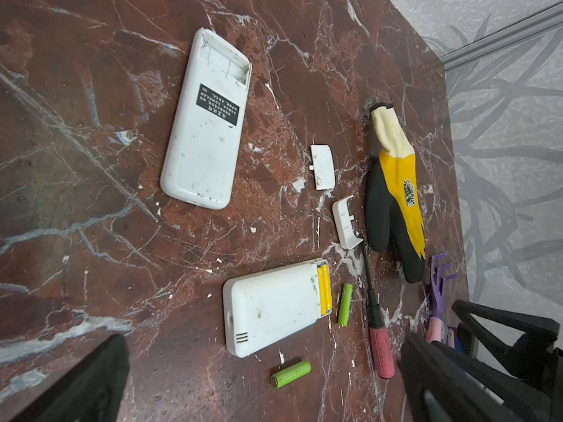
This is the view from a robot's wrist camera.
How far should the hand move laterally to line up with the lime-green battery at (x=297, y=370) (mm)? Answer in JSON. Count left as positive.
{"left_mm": -32}

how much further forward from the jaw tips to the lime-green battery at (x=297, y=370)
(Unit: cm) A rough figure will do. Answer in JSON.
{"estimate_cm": 10}

